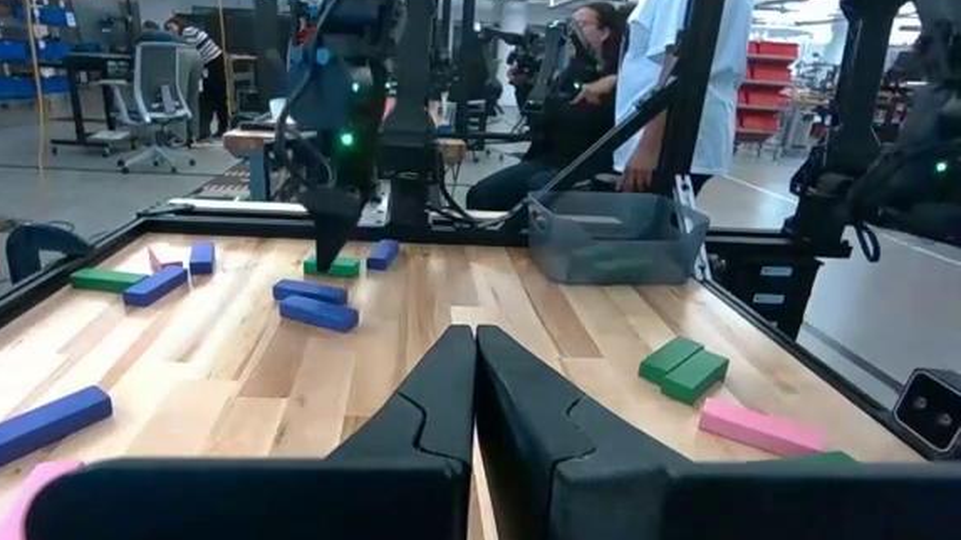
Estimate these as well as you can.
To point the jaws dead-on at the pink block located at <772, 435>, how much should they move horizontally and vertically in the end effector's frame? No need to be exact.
23 cm right; 19 cm down
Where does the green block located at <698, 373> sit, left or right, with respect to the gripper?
right
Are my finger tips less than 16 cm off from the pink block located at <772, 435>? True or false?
false
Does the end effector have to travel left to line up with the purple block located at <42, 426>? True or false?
true
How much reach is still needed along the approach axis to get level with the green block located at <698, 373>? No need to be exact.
approximately 29 cm
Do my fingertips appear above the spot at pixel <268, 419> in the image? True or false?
true
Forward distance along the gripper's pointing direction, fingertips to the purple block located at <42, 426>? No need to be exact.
approximately 19 cm
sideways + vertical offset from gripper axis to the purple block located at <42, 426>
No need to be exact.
26 cm left; 16 cm down
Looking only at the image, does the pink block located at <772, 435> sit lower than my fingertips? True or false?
true
